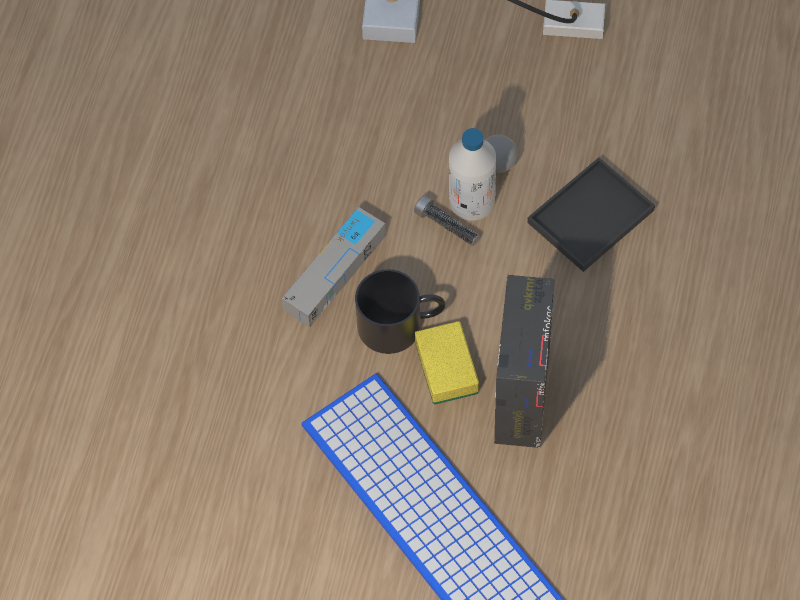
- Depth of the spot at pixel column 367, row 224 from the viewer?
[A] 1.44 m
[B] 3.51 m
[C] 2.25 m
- B
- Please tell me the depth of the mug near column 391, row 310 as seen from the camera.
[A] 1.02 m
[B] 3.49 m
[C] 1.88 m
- B
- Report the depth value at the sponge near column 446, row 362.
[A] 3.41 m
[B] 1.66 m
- A
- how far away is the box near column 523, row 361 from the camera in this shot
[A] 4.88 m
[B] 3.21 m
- B
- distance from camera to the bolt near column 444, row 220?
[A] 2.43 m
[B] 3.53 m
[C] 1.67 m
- B
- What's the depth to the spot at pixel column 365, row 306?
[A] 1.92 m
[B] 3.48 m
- B
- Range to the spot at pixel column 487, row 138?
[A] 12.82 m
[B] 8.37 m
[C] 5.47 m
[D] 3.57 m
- D
